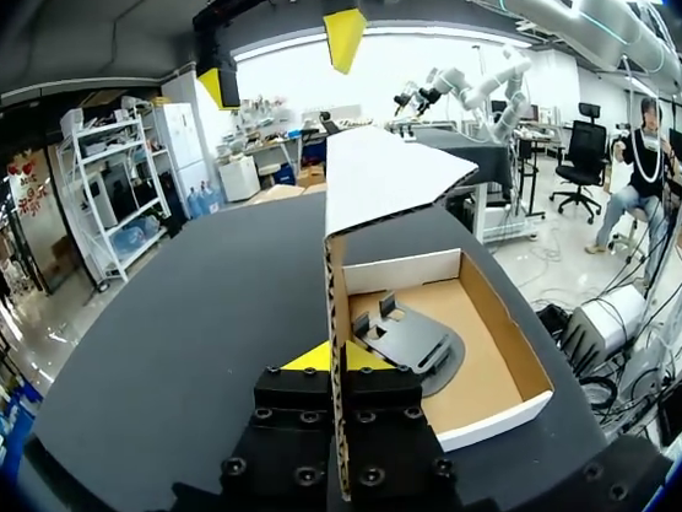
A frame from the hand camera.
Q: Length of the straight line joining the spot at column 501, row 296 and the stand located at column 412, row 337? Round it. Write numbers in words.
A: thirteen centimetres
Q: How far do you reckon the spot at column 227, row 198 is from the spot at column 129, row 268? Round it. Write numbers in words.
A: one hundred ninety-two centimetres
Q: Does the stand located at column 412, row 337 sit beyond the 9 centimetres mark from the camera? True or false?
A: true
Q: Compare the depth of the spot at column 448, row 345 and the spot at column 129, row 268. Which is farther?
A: the spot at column 129, row 268
